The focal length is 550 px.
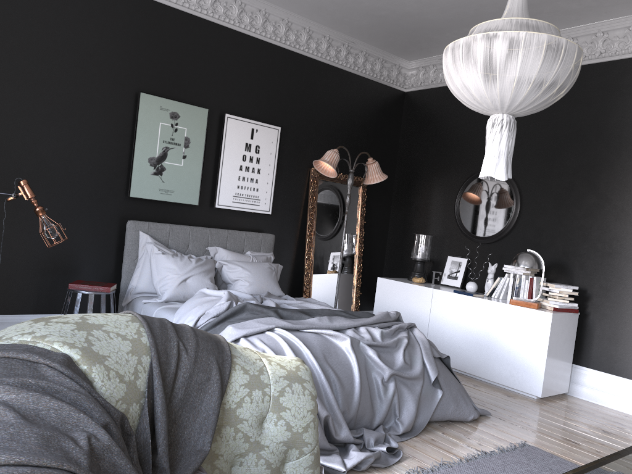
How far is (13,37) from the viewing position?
15.7 feet

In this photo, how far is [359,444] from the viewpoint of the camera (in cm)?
367

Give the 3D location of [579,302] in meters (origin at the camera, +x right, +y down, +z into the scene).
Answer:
(2.79, 0.58, 5.78)

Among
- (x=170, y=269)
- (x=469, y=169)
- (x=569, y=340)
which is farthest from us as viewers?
(x=469, y=169)

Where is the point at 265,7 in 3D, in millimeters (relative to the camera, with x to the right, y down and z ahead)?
(-571, -2733, 6210)

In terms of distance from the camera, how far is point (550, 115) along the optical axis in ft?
20.2

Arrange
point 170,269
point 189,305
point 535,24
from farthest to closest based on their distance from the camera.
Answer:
point 170,269, point 189,305, point 535,24

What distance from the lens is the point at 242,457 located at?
5.79 ft

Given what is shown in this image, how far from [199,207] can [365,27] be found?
2.96m

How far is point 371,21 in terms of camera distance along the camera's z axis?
642 centimetres

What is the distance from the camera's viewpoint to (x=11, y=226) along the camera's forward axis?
4.93m

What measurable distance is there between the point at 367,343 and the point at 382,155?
13.7 ft

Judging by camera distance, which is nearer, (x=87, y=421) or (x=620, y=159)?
(x=87, y=421)

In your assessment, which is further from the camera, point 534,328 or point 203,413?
point 534,328

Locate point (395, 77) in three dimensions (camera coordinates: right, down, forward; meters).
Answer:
(1.11, -2.38, 7.65)

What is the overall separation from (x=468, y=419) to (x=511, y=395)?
48.6 inches

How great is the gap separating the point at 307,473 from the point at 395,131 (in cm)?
653

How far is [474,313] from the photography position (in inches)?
236

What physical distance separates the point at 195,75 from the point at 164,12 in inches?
26.6

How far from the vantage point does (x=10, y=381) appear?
107 cm

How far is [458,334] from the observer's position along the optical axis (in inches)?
242

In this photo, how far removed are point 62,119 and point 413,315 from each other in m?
4.38
